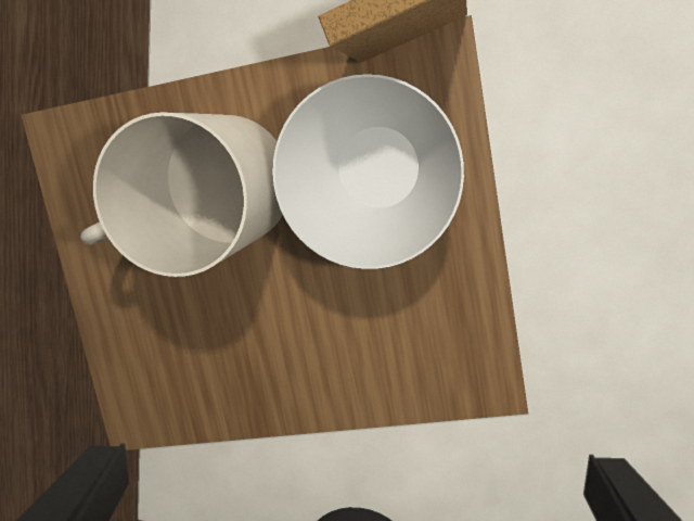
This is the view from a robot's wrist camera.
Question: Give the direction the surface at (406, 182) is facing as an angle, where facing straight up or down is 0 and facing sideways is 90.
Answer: 0 degrees.

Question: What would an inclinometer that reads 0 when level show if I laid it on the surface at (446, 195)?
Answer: 63 degrees.

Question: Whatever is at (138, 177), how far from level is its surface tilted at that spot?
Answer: 89 degrees.

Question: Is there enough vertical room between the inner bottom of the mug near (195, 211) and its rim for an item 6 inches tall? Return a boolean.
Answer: False

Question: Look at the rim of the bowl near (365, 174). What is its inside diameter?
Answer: 4 inches.

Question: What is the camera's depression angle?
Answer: 74 degrees.

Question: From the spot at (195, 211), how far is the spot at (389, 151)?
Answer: 6 inches.

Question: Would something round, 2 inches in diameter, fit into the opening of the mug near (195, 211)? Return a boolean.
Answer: True

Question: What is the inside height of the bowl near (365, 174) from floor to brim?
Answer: 2 inches.

